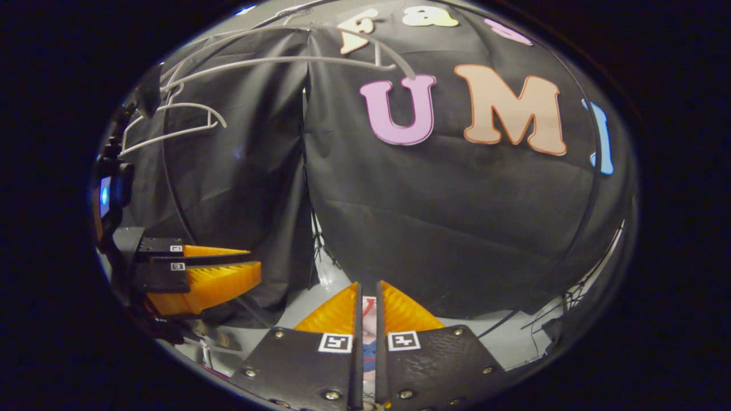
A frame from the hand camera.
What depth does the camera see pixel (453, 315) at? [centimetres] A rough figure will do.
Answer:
71 cm
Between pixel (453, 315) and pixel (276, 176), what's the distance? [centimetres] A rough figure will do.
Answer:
116 cm
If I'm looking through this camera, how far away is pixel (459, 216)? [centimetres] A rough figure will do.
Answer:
54 cm
